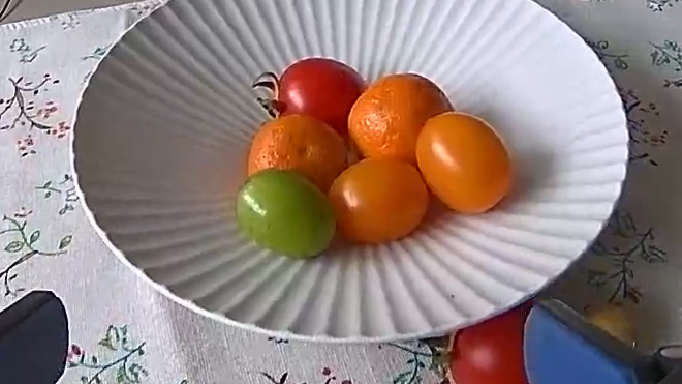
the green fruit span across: 3.4 centimetres
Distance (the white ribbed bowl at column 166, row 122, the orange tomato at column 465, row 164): 12.2 centimetres
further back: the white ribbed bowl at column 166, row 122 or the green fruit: the white ribbed bowl
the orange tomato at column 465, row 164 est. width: 3.0 centimetres
